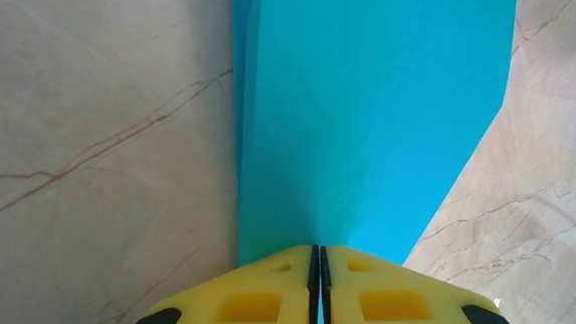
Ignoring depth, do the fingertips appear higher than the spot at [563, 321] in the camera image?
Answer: yes
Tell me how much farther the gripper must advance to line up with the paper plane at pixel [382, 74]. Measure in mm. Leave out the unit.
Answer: 19
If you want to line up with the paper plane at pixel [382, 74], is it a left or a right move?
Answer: right
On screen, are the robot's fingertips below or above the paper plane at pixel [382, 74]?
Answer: below
